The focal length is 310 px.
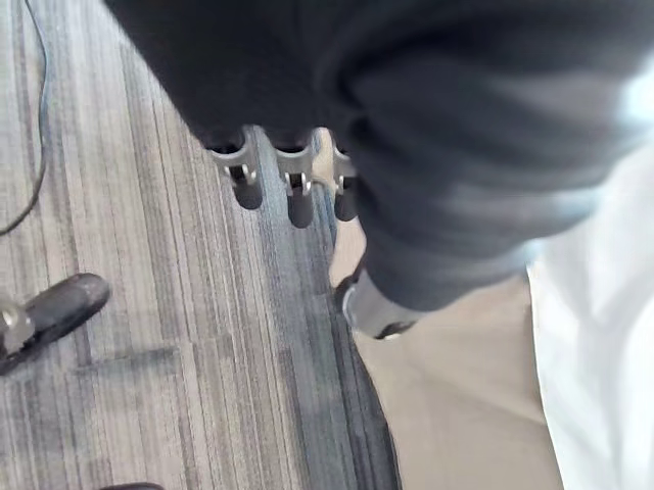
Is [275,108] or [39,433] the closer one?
[275,108]

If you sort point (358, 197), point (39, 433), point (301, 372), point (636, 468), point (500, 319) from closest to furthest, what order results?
point (358, 197), point (636, 468), point (500, 319), point (39, 433), point (301, 372)

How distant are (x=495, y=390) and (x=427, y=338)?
77 millimetres

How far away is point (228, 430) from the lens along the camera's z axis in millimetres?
551

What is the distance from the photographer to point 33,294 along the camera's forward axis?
0.45 m

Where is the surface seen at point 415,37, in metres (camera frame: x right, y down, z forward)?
(0.010, -0.028, 0.040)

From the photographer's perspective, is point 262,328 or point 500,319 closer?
point 500,319

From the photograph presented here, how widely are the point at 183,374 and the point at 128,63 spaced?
55.6 centimetres

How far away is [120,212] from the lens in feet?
1.68

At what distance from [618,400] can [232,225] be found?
57.2cm

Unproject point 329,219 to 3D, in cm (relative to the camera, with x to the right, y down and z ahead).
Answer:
(-1.6, -8.1, 70.7)

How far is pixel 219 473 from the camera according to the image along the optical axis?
53.6cm

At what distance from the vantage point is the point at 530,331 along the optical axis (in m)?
0.25

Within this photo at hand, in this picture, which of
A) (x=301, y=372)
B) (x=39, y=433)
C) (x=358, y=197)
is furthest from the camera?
(x=301, y=372)

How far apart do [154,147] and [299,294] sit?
0.38 m

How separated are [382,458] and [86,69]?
950mm

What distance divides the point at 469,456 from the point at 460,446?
0.01 metres

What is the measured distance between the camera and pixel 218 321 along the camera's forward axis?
0.56m

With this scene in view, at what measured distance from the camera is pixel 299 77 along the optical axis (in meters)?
0.06

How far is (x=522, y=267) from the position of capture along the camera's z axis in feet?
0.21

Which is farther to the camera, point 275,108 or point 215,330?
point 215,330

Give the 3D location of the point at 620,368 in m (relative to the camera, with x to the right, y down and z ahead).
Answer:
(0.177, 0.070, 0.191)

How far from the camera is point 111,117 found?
0.52 m
